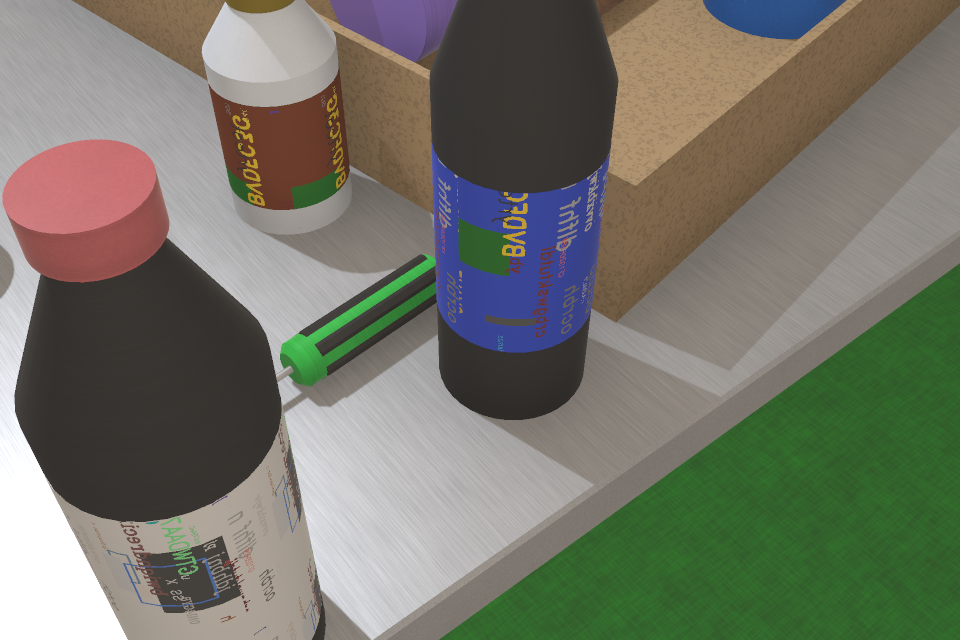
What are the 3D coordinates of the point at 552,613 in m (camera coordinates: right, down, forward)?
(0.086, 0.348, 1.240)

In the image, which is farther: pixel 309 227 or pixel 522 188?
pixel 309 227

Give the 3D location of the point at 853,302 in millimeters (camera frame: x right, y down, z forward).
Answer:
(164, -8, 458)

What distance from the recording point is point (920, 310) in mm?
1590

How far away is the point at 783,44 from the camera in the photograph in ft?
1.954

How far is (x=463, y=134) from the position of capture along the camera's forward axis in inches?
12.60

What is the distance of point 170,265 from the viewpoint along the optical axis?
226 millimetres

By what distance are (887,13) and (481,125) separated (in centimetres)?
31.4

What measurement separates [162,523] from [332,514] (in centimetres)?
13.7

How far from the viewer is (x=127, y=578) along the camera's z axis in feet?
0.876

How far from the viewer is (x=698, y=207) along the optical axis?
0.457 metres

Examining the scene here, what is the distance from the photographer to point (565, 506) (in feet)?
1.261

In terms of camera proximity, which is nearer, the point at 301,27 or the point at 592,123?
the point at 592,123

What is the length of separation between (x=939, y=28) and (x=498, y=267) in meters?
0.402

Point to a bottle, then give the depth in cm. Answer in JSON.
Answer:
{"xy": [156, 410], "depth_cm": 22.8}

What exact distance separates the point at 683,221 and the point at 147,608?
0.901ft

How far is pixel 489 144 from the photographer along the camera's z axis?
0.317 meters

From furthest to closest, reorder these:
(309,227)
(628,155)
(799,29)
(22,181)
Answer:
(799,29), (628,155), (309,227), (22,181)
